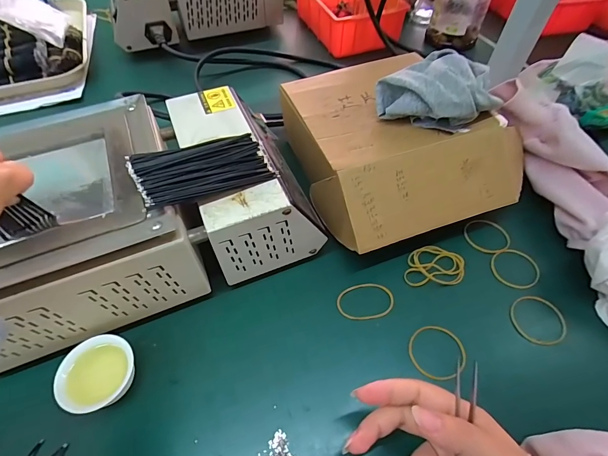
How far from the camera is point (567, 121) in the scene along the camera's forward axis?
348mm

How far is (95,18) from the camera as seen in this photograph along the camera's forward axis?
65.1cm

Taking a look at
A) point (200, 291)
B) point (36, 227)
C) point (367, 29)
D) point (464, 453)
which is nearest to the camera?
point (464, 453)

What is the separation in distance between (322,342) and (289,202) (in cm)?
12.6

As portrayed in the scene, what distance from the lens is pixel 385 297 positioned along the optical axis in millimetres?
316

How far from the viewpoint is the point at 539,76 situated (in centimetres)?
42.5

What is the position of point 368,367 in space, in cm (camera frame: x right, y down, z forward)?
(5.4, 11.7, 28.5)

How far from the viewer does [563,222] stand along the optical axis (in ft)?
1.10

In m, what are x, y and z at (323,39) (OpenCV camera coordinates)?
(0.033, -0.317, 0.573)

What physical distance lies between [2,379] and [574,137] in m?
0.57

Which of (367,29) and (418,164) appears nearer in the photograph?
(418,164)

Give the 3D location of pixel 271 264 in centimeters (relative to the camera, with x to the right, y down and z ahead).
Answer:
(-3.0, 3.3, 31.4)

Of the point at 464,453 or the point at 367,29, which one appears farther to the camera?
the point at 367,29

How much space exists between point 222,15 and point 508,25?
1.419ft

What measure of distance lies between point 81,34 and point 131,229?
540 mm

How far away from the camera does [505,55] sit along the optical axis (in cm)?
41.7

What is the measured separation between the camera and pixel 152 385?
0.906 ft

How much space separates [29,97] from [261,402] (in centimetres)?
56.5

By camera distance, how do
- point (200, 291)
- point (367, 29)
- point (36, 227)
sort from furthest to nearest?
point (367, 29)
point (200, 291)
point (36, 227)

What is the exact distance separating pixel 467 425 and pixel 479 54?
0.60m

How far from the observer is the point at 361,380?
10.99 inches

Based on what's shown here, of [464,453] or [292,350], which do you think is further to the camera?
[292,350]

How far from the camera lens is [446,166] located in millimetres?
321
